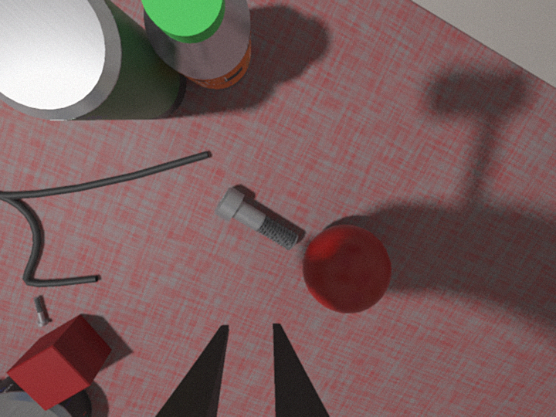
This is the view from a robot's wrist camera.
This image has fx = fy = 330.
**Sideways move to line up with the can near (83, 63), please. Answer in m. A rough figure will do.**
Left by 0.06 metres.

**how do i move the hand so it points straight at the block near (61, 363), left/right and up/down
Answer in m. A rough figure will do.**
Left by 0.15 metres / down by 0.07 metres.

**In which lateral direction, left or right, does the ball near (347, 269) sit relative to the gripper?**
Right.

